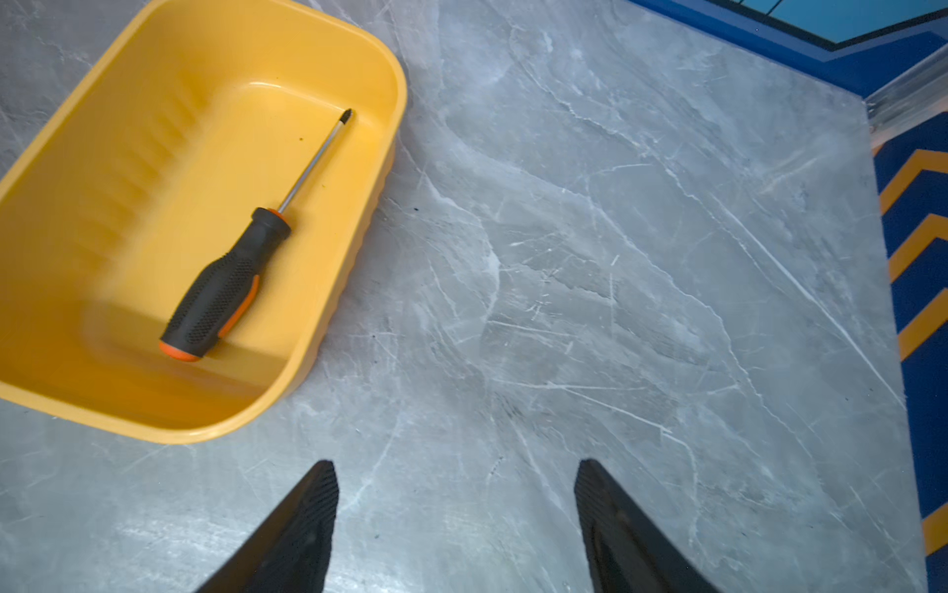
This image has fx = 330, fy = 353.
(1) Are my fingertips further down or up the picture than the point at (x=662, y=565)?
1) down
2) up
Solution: 2) up
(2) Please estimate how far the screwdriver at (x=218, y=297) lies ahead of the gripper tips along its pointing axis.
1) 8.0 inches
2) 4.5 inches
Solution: 2) 4.5 inches
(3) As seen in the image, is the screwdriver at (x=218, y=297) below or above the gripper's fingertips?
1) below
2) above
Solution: 2) above
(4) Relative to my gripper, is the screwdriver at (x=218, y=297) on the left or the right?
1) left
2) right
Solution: 1) left
